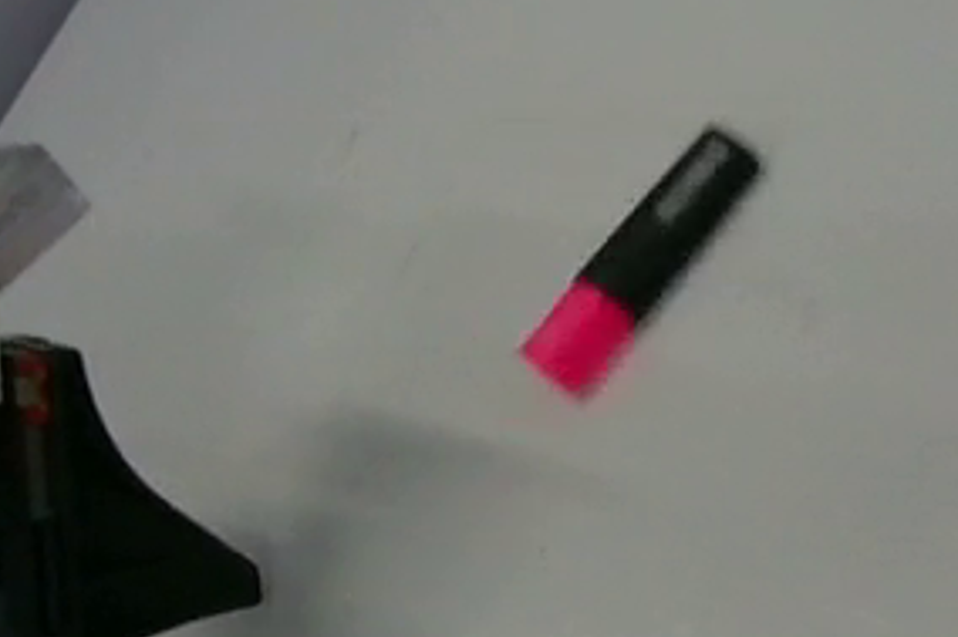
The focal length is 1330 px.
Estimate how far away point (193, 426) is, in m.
0.557
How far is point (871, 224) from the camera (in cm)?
43.0
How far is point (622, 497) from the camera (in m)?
0.431
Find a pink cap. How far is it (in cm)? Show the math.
Position in the image: (588, 331)
Opposite edges: (548, 379), (613, 302)
Apparent size = sqrt((613 - 548)^2 + (379 - 302)^2) = 101 px
Real size: about 3.5 cm
Distance from the camera = focal length * real size / apparent size = 1330 * 3.5 / 101 = 46.1 cm
